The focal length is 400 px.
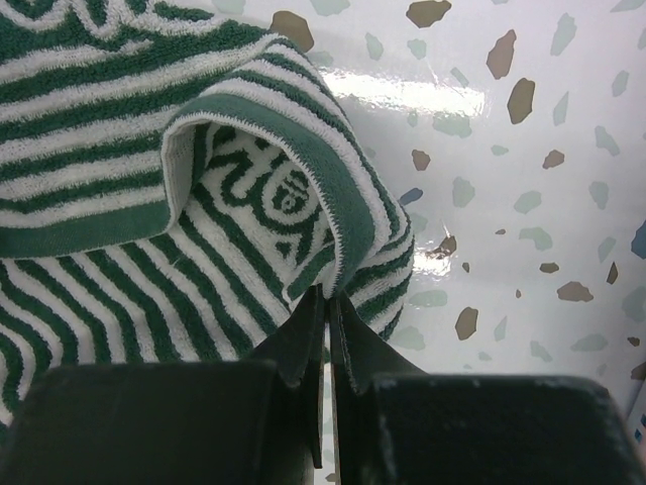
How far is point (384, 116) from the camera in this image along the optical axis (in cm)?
19.1

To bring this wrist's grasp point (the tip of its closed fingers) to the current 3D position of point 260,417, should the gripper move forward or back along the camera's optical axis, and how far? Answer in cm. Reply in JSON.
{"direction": "back", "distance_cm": 11.7}

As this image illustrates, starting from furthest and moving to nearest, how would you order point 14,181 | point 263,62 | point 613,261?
1. point 613,261
2. point 14,181
3. point 263,62

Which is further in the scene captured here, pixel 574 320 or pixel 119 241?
pixel 574 320

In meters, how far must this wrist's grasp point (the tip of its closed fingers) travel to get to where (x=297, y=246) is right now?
0.058

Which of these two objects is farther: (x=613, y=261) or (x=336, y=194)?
(x=613, y=261)

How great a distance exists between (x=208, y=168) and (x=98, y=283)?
8.4 centimetres

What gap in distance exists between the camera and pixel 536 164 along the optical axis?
19.9cm

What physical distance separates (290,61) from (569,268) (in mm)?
180

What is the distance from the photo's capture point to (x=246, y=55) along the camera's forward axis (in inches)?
6.55

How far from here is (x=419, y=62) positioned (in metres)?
0.184

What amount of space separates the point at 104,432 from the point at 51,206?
0.649 feet

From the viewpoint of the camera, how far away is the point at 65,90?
0.566 feet

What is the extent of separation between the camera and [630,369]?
0.235 m

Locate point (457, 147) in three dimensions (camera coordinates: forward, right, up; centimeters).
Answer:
(19.6, 6.3, 5.0)

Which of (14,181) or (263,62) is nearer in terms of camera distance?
(263,62)

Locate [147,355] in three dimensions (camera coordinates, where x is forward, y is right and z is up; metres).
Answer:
(0.205, -0.095, -0.055)

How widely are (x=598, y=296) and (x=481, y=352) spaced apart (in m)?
0.071

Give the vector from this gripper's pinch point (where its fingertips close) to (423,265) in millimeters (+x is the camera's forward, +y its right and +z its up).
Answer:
(65, 51, 9)

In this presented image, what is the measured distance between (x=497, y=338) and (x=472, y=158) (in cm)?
10.5

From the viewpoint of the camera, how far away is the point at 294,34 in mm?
180

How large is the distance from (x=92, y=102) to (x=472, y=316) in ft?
0.717

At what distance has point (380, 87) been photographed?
0.614ft

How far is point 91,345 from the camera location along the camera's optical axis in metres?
0.205

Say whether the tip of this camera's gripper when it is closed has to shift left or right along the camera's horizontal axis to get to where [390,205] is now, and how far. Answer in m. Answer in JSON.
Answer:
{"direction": "right", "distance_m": 0.025}

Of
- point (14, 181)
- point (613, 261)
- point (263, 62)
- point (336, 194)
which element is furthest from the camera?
point (613, 261)

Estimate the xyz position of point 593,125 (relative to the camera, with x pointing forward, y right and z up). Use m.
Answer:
(0.194, 0.129, 0.061)
